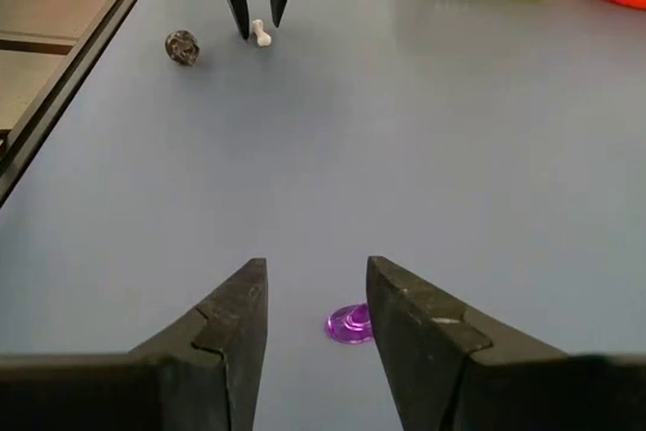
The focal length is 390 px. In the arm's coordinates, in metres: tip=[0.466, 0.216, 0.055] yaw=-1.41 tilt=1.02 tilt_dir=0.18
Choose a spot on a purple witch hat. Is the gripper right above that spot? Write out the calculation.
Purple witch hat: pixel (351, 323)
Going straight down, the gripper lands at: (310, 340)
Error right in the picture ≈ 0.015 m
Error up in the picture ≈ 0.006 m
Picture right, in the arm's axes = (cos(yaw), sin(yaw)) = (cos(-1.41), sin(-1.41)) = (0.160, -0.987)
Picture up, in the arm's axes = (-sin(yaw), cos(yaw)) = (0.987, 0.160)
Move = error right × picture right + error up × picture up = 0.015 × (0.160, -0.987) + 0.006 × (0.987, 0.160) = (0.008, -0.014) m
Goal = tip + move = (0.466, 0.216) + (0.008, -0.014) = (0.474, 0.202) m
Length of the move = √(0.008² + (-0.014)²) = 0.016 m
Lined up (within 0.02 m)? 0.016 < 0.02, so yes
